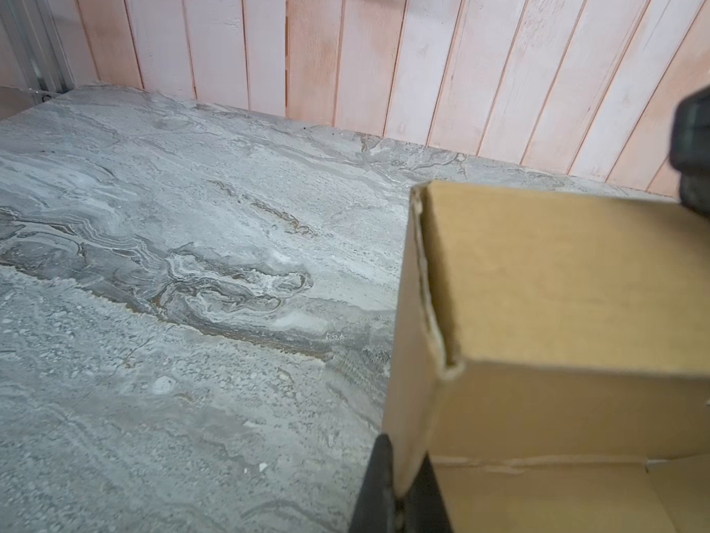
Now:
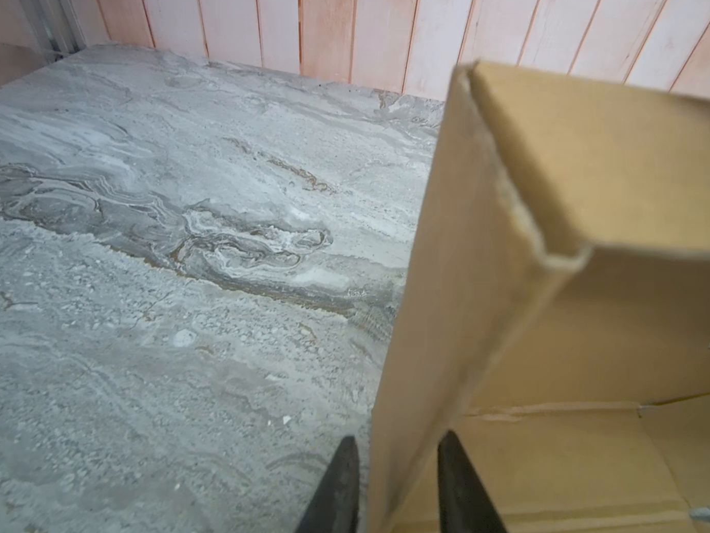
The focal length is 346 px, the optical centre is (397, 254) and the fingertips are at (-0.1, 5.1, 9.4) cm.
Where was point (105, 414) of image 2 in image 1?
[81, 466]
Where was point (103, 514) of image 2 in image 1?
out of view
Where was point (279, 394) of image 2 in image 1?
[256, 441]
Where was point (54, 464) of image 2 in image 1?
[27, 520]
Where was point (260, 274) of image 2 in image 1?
[241, 319]
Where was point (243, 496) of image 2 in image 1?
out of view
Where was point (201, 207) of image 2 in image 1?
[184, 250]
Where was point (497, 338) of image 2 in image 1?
[425, 424]
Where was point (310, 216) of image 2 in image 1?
[292, 259]
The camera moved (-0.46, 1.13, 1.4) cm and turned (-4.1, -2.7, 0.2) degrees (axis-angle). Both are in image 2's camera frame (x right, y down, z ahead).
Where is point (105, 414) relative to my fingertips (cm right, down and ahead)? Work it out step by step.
Same point in image 1: (81, 466)
Lens distortion: small, but non-square pixels can throw off triangulation
Depth by eye ≈ 15.3 cm
Right of the camera ≈ -12.9 cm
Down from the camera ≈ 6.6 cm
From the fingertips = (right, down, depth) − fingertips = (-12.9, 6.6, 15.3) − (-0.1, 5.1, 9.4) = (-12.8, 1.5, 5.9) cm
Between the fingers? no
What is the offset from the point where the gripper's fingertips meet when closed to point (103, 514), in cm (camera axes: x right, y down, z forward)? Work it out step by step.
Same point in image 1: out of view, so can't triangulate
Depth by eye ≈ 13.0 cm
Right of the camera ≈ -11.1 cm
Down from the camera ≈ 9.2 cm
From the fingertips = (right, down, depth) − fingertips = (-11.1, 9.2, 13.0) − (-0.1, 5.1, 9.4) = (-11.0, 4.1, 3.6) cm
Between the fingers? no
